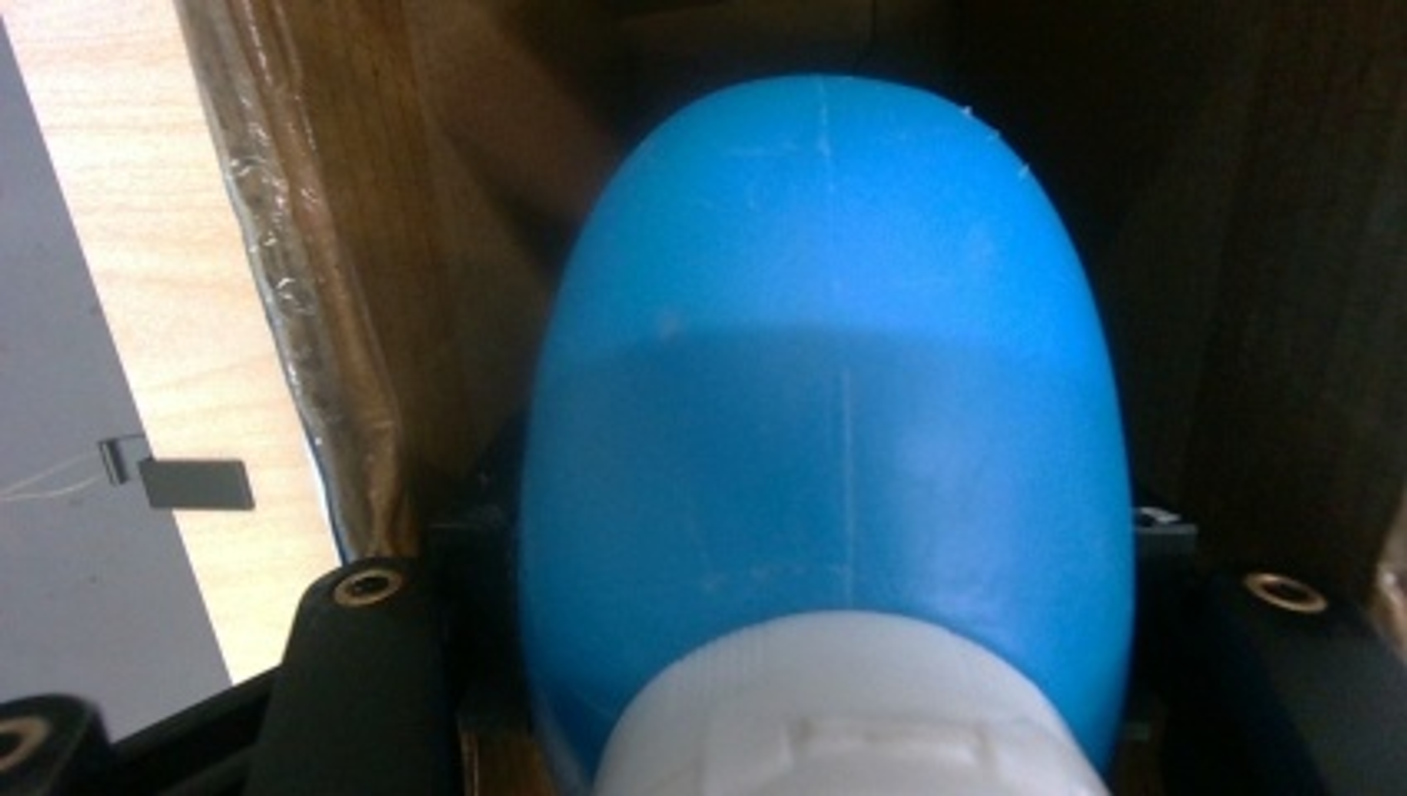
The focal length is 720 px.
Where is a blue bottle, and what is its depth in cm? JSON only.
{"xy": [831, 412], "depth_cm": 6.3}
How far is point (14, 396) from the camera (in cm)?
100.6
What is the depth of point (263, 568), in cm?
29.0
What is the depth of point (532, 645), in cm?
7.0
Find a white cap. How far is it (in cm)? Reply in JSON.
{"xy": [831, 724], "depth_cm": 5.0}
